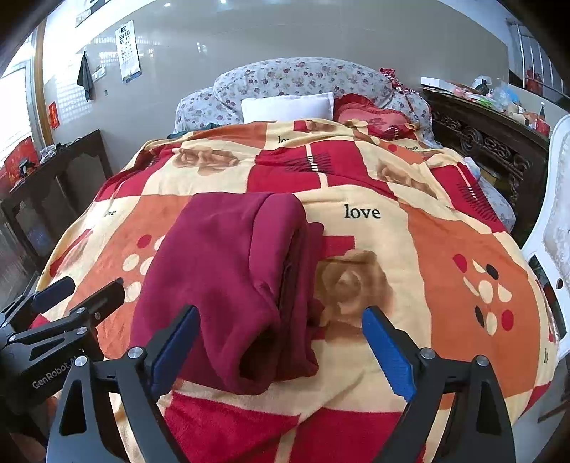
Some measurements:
Give me the range from the camera to the surface at (379, 283). (in centimetres)
Answer:
Approximately 24.0 cm
Give me the range from the camera to the surface at (218, 201). (in centimetres)
Answer:
Approximately 28.6 cm
Give me the range from the camera to the surface at (190, 264). (in centimetres)
Answer:
Approximately 21.2 cm
Give me the range from the camera to the surface at (296, 129). (in centimetres)
Answer:
Approximately 56.4 cm
Give me the range from the camera to the surface at (457, 168). (in centimetres)
Answer:
Approximately 44.7 cm
Give me the range from the camera to the surface at (434, 128). (in centimetres)
Answer:
Approximately 93.9 cm
